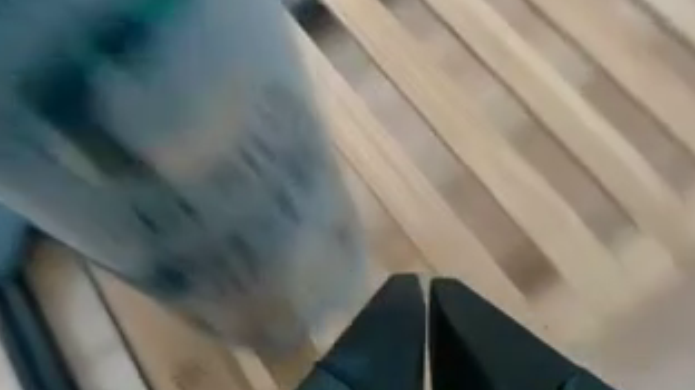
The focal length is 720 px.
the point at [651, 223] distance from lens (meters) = 0.201
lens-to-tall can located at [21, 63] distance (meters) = 0.070
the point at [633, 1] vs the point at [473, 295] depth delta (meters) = 0.134
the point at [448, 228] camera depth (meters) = 0.208
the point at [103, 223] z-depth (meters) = 0.104
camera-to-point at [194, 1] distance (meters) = 0.082
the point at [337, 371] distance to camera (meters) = 0.074
